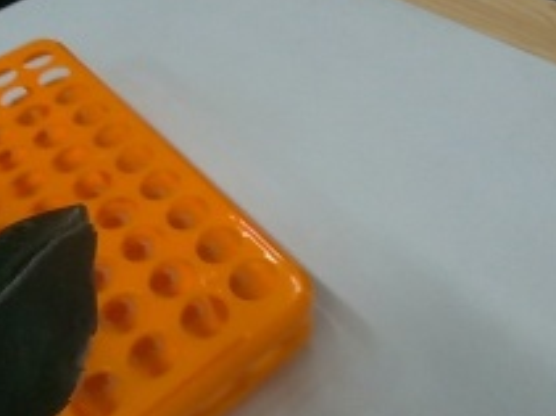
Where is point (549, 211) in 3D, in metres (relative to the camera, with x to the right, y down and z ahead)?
(0.134, 0.002, 0.280)

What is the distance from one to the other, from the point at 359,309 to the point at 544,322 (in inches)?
3.11

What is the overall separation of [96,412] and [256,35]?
0.290m

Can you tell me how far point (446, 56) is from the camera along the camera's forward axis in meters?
0.368

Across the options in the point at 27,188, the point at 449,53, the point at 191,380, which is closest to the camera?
the point at 191,380

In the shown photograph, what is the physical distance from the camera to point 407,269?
0.268 meters

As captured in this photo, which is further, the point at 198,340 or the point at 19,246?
the point at 198,340

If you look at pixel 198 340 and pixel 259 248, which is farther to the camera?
pixel 259 248

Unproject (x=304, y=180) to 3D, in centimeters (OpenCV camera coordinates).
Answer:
(1.5, -1.5, 31.2)

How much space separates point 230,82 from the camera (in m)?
0.375

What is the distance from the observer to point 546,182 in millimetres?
292

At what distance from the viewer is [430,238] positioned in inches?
10.95

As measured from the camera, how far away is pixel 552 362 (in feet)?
0.762

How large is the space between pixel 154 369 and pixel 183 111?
0.198 metres

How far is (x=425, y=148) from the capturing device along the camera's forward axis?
1.041ft

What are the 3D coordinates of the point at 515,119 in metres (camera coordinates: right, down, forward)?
(0.136, -0.051, 0.324)

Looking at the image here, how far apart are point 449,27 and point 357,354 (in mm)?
250

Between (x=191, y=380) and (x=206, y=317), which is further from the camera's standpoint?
(x=206, y=317)

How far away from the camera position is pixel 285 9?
425mm

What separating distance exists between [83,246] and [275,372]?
6.82 inches

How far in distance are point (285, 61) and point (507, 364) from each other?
23.7 cm

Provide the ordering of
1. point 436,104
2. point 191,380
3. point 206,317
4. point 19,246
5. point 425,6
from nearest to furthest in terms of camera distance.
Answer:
point 19,246 → point 191,380 → point 206,317 → point 436,104 → point 425,6

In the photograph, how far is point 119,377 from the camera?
19.6 cm
